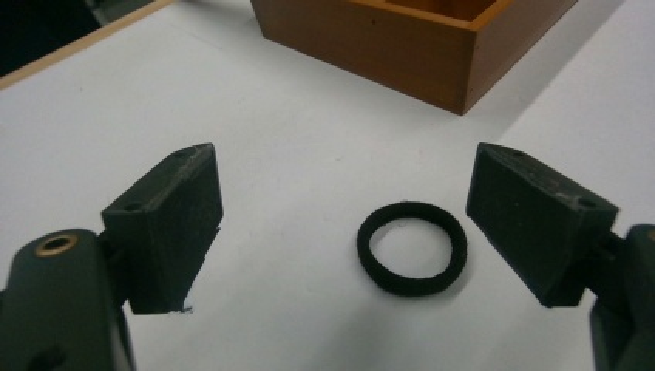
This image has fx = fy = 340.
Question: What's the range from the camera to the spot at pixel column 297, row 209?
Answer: 17.0 centimeters

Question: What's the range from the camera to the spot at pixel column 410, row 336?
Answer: 12.5 centimeters

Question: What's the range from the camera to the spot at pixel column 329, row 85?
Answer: 23.3 centimeters

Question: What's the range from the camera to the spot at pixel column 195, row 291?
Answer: 15.0 centimeters

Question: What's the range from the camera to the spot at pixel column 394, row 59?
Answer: 20.4 centimeters

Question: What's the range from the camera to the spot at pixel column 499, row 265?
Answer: 13.6 centimeters

